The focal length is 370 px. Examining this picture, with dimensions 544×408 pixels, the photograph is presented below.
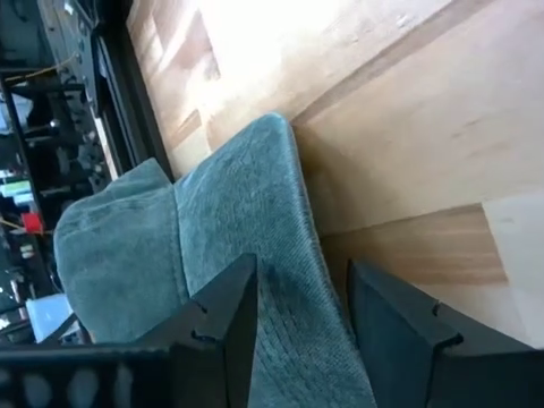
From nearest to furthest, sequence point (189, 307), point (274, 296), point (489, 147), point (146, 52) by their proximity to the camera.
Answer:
point (189, 307) → point (489, 147) → point (274, 296) → point (146, 52)

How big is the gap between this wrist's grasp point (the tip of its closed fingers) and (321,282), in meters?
0.008

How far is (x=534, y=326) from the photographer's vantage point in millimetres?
93

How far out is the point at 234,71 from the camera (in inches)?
6.91

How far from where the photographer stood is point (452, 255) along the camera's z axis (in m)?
0.107

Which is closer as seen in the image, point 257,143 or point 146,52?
point 257,143

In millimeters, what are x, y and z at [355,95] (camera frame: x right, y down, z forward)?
(28, -36, 122)

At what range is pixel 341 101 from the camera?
0.127 meters

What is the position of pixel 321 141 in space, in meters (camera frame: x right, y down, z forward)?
(0.019, -0.024, 0.140)

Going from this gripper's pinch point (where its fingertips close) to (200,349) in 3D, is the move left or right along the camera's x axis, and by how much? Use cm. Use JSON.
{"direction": "left", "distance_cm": 2.1}

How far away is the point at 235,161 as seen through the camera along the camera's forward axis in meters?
0.140

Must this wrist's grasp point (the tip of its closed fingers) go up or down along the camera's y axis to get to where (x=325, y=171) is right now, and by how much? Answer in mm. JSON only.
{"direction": "up", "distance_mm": 33}

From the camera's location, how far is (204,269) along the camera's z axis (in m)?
0.149

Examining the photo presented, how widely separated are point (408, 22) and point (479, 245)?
65mm

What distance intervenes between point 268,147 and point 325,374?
79mm

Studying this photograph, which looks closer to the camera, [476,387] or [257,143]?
[476,387]

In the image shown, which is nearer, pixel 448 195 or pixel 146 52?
pixel 448 195

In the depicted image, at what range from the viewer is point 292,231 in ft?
0.392

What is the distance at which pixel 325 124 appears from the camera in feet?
0.445

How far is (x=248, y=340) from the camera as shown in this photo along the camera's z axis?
0.286 ft

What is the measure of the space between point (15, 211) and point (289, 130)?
424.0 centimetres

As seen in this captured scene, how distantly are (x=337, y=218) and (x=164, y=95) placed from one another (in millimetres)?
163

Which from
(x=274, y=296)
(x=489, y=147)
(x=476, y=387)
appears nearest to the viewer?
(x=476, y=387)

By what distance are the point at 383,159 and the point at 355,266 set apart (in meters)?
0.040

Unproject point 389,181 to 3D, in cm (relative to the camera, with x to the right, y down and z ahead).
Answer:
(3.8, -0.7, 11.9)

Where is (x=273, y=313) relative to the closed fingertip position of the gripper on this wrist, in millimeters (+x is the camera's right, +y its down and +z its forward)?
(-10, 17, 15)

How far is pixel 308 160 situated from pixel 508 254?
77mm
